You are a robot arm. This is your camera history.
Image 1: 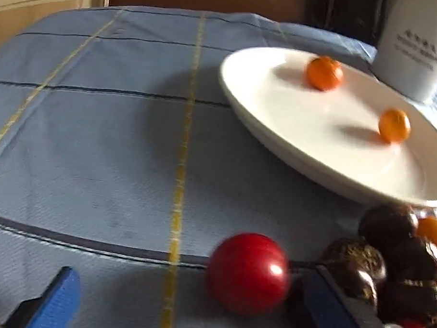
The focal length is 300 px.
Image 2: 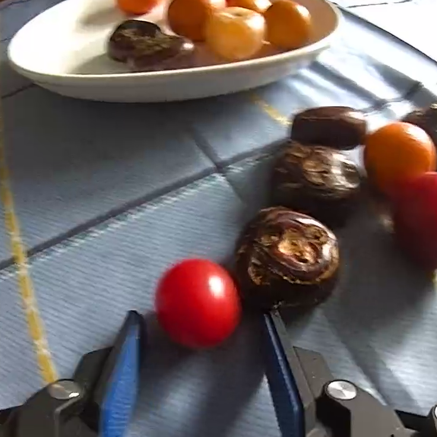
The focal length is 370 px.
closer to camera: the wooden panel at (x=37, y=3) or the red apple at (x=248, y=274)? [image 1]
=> Closer: the red apple
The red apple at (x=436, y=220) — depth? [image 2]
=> It's about 12cm away.
